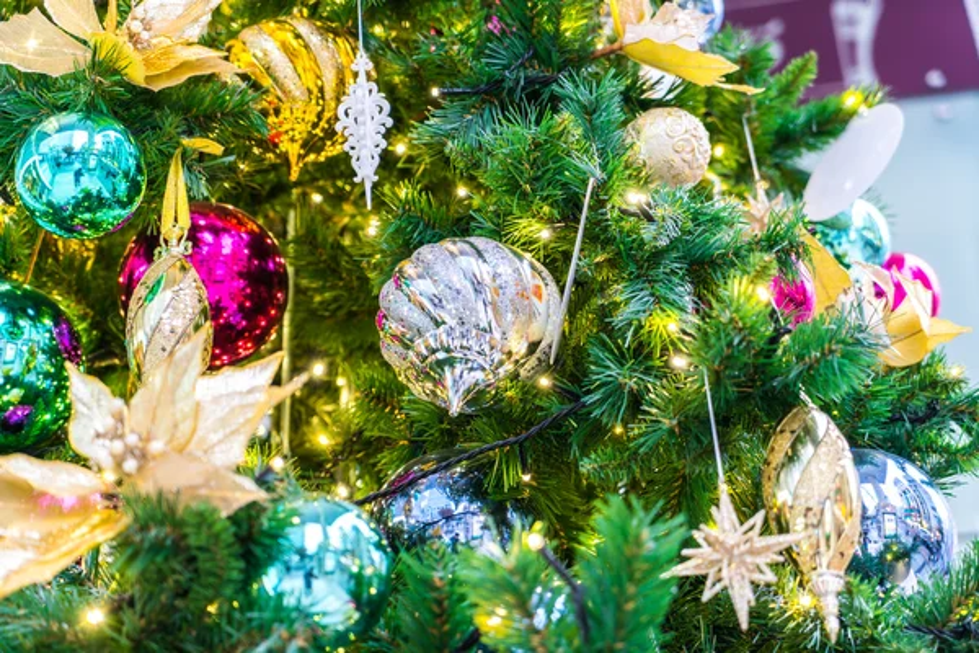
the silver glass ball ornament at pixel (446, 508) → the pink ball ornament at pixel (225, 278) length: 0.226 meters.
the silver glass ball ornament at pixel (446, 508) len: 0.089 meters.
the pink ball ornament at pixel (225, 278)_width: 0.106 meters.
the patterned ball ornament at pixel (467, 320) breadth: 0.104 meters.
the silver glass ball ornament at pixel (446, 508) depth from viewpoint: 0.829 meters.
